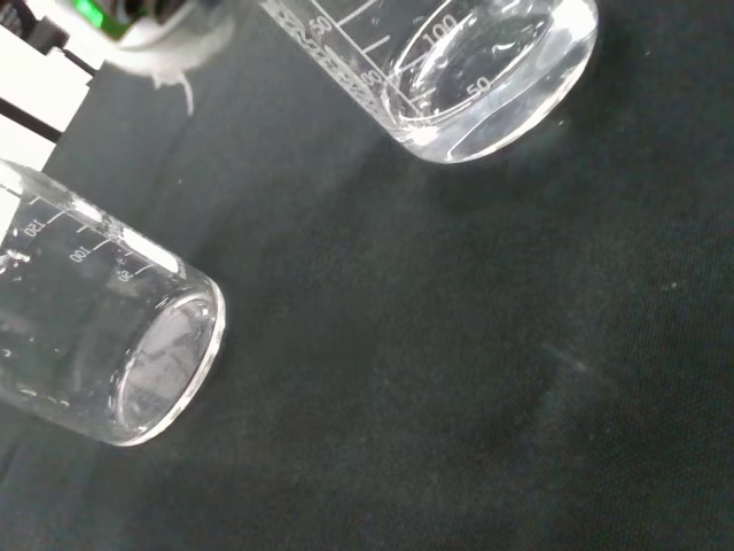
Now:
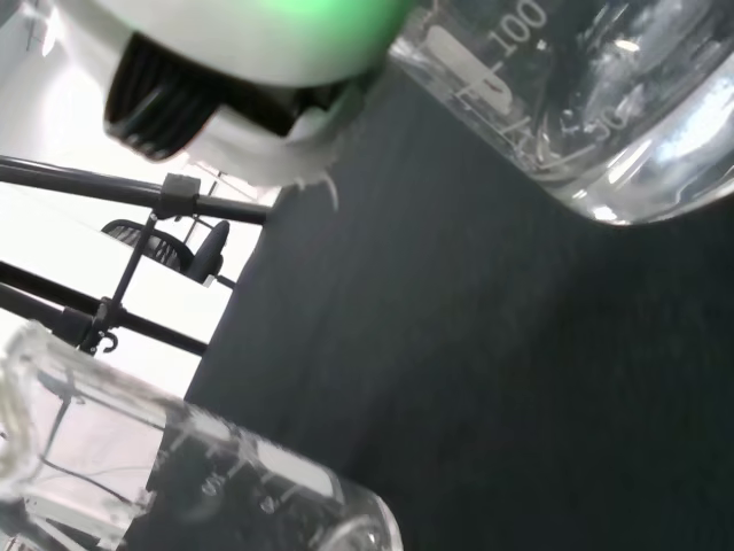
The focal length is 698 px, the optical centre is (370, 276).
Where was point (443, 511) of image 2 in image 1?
[260, 295]
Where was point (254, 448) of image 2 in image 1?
[120, 231]
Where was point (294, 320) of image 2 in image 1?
[153, 123]
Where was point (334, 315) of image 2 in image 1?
[193, 126]
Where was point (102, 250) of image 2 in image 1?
out of view
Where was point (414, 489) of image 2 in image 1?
[242, 279]
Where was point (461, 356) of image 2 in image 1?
[294, 184]
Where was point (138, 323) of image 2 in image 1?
out of view
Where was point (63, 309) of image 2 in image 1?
out of view
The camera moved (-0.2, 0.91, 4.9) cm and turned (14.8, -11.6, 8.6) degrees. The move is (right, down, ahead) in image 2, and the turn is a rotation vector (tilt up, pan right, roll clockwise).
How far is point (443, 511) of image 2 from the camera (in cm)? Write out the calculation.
Match in image 1: (260, 295)
Lens distortion: small
With the camera's turn undone = (260, 295) rotated by (-14.8, 11.6, -8.6) degrees = (419, 486)
Shift in y = 486 − 511 = -25 px
Pixels from centre = 486 − 276 = 210 px
Depth = (focal length × move down − pixels from centre × move ahead) / shift = (698 × 0.91 − 210 × 4.9) / (-25) = (635.18 − 1029) / (-25) = -393.82 / (-25) = 15.8 cm
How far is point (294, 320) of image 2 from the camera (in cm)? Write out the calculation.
Match in image 1: (153, 123)
Lens distortion: small
With the camera's turn undone = (153, 123) rotated by (-14.8, 11.6, -8.6) degrees = (297, 330)
Shift in y = 330 − 320 = 10 px
Pixels from centre = 330 − 276 = 54 px
Depth = (focal length × move down − pixels from centre × move ahead) / shift = (698 × 0.91 − 54 × 4.9) / 10 = (635.18 − 264.6) / 10 = 370.58 / 10 = 37.1 cm
